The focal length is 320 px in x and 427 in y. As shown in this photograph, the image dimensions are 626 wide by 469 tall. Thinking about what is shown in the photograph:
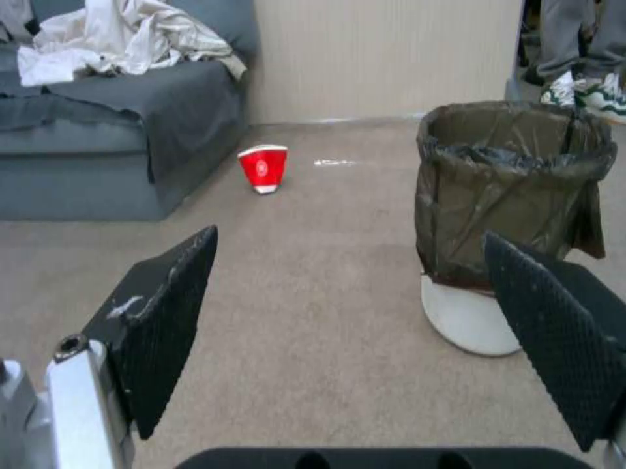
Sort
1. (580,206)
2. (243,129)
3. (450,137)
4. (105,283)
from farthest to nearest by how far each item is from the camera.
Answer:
(243,129) → (105,283) → (450,137) → (580,206)

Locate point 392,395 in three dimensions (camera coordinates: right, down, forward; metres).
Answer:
(0.115, 0.168, 0.450)

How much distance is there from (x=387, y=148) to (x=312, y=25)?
537mm

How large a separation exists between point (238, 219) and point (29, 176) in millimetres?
614

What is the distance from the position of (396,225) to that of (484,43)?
0.91m

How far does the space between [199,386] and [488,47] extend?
1.44 meters

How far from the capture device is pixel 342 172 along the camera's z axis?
1061 mm

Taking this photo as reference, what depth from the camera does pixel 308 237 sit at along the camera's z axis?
0.79 meters

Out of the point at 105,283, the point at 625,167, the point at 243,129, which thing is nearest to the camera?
the point at 105,283

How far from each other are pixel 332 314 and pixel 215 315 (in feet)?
0.71

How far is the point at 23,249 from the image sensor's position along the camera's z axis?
82.7 cm

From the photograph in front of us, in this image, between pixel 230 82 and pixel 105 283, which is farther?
pixel 230 82

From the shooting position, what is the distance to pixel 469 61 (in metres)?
1.33

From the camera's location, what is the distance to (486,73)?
4.404 feet

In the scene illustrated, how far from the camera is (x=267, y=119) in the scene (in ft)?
5.00

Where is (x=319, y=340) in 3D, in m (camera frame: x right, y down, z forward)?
(0.014, 0.130, 0.541)

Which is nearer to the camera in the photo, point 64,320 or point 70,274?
point 64,320

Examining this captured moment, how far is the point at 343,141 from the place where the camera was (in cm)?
128.7

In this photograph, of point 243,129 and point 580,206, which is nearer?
point 580,206

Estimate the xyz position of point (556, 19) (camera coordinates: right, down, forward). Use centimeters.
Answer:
(89.1, -59.5, 114.2)

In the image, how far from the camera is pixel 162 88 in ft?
2.81

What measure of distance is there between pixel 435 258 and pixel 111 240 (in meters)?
0.80

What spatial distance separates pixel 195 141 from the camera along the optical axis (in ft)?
3.25
